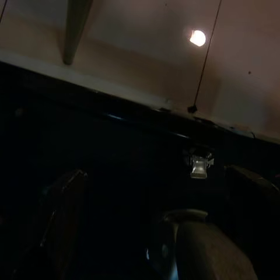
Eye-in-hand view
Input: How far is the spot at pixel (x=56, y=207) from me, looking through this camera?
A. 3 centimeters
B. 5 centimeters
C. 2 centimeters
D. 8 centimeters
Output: D
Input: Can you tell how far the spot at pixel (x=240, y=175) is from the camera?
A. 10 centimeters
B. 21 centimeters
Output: A
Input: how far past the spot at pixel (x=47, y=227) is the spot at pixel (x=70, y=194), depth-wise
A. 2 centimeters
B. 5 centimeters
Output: A
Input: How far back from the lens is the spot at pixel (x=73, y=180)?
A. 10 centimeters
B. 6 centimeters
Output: A
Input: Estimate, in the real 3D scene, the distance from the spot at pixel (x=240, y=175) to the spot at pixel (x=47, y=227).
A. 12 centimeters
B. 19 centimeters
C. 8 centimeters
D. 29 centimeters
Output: C
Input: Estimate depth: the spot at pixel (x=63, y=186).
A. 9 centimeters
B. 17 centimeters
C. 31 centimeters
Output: A
